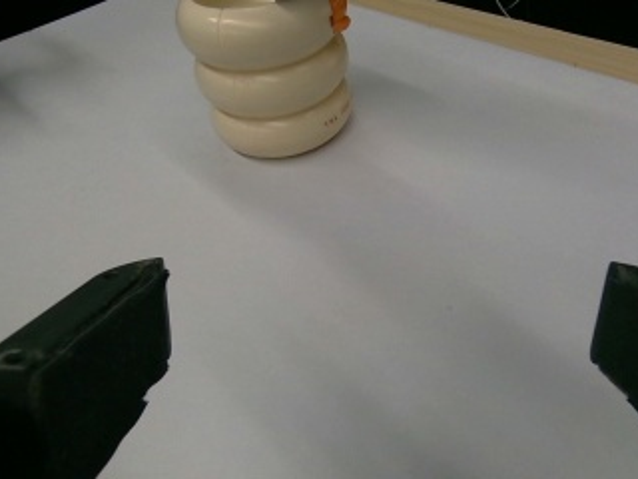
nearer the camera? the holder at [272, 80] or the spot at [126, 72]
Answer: The holder at [272, 80].
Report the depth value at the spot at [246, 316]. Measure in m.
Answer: 0.223 m.
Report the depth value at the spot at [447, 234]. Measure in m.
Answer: 0.238 m.
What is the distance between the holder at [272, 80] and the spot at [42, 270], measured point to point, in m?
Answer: 0.179 m.
